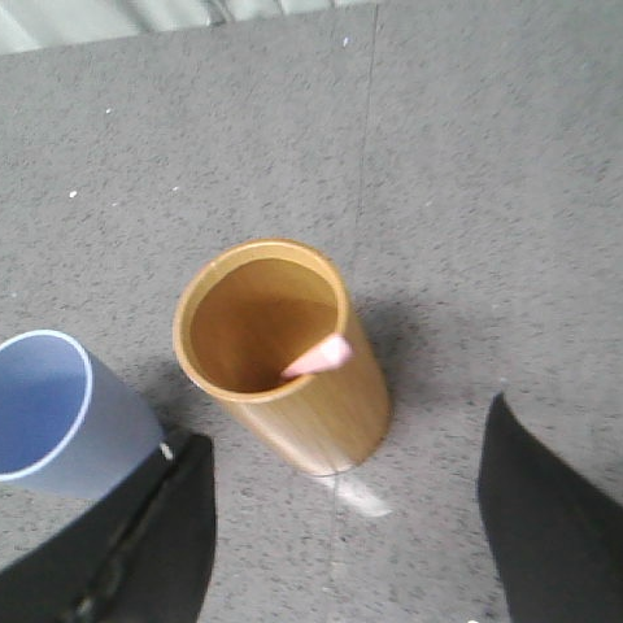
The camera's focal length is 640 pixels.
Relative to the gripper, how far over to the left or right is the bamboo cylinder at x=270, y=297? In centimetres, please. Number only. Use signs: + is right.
-3.6

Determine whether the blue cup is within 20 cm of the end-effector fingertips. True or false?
false

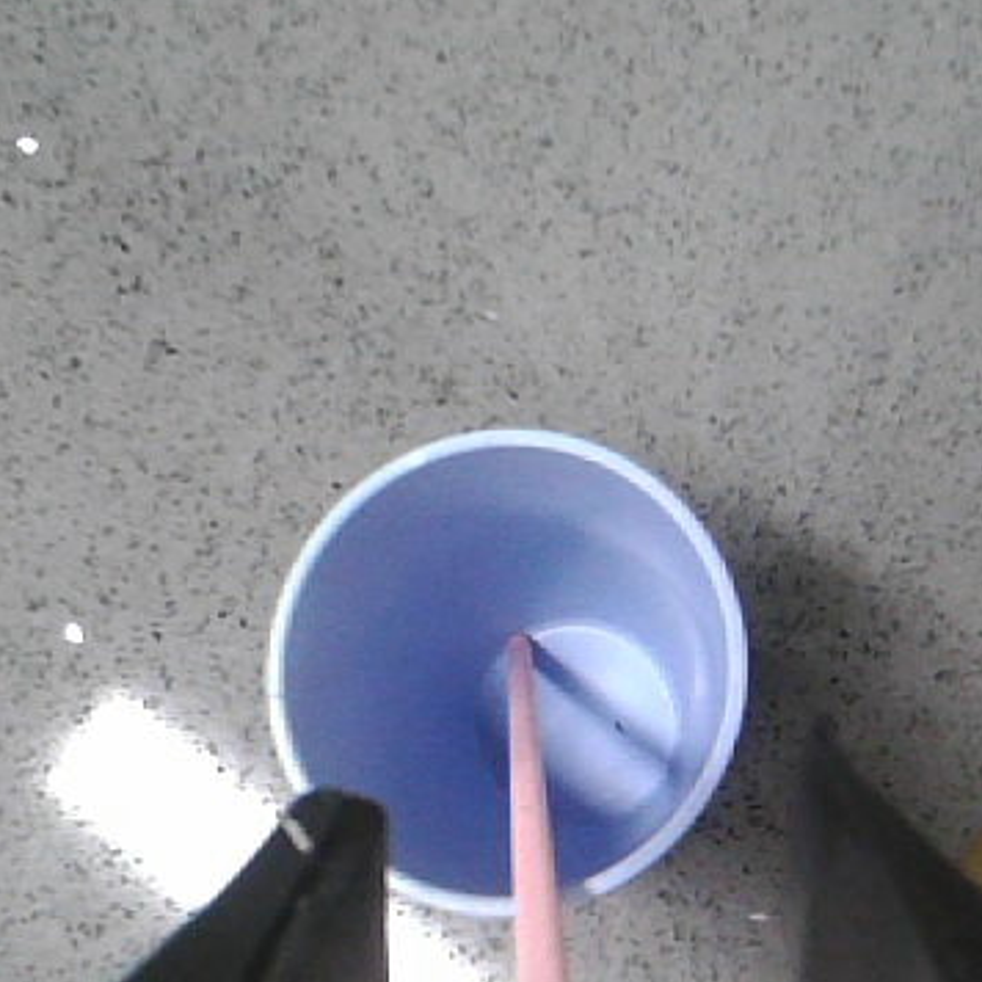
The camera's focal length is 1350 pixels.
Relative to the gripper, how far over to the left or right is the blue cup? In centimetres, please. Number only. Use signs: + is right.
-1.5

